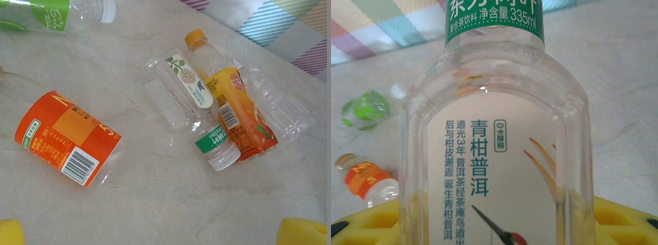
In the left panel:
measured depth of the barcode at pixel [80, 167] ... 0.212 m
lateral move to align with the orange bottle at pixel [67, 139] ... 0.067 m to the left
jaw tips to the orange bottle at pixel [67, 139] forward along the approach axis ... 0.118 m
the barcode at pixel [80, 167] left-right offset from the fingertips ... 0.056 m to the left
